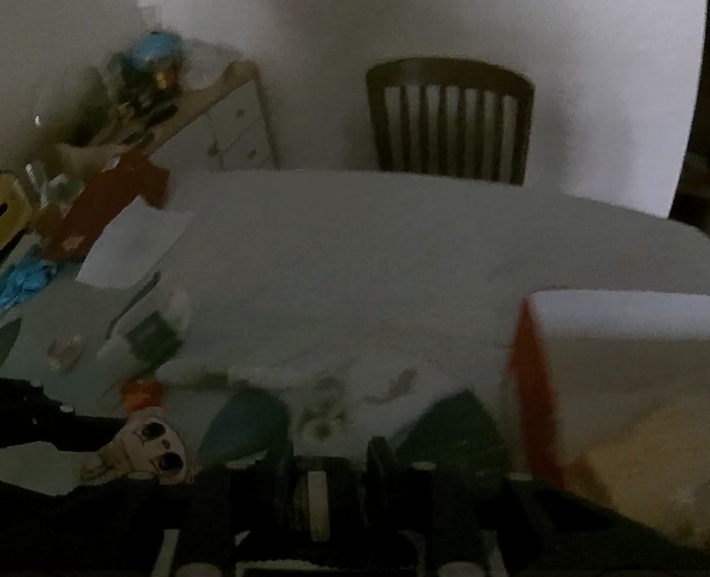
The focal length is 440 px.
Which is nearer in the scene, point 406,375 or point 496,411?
point 496,411

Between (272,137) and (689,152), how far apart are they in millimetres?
2636

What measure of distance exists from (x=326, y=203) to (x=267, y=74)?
0.853 meters

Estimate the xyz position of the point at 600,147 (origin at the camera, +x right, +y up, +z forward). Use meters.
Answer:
(0.706, 0.425, 1.101)

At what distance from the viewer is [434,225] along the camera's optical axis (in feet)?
1.731

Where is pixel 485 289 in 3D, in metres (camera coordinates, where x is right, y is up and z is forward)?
(0.131, 0.001, 0.436)

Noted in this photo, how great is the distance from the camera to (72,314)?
19.14 inches

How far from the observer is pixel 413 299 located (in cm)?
43.6

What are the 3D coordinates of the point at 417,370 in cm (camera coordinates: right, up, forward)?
(5.3, -6.9, 37.1)

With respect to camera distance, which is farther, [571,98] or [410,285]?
[571,98]

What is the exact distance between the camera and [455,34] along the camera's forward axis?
102.2cm

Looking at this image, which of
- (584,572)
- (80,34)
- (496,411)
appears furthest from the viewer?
(80,34)

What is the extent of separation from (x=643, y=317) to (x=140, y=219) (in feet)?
2.038

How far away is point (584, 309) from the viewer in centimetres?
27.4

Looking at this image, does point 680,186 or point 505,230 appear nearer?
point 505,230

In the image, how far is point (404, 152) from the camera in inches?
49.84

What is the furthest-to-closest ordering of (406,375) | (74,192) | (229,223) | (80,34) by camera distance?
(80,34) → (74,192) → (229,223) → (406,375)

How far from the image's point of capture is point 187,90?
112.1cm

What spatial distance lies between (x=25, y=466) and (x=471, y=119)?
122.1 cm

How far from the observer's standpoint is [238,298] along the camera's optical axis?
466 mm

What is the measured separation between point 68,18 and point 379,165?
100.7 cm

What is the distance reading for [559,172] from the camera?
3.917 feet

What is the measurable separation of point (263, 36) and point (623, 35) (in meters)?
0.987
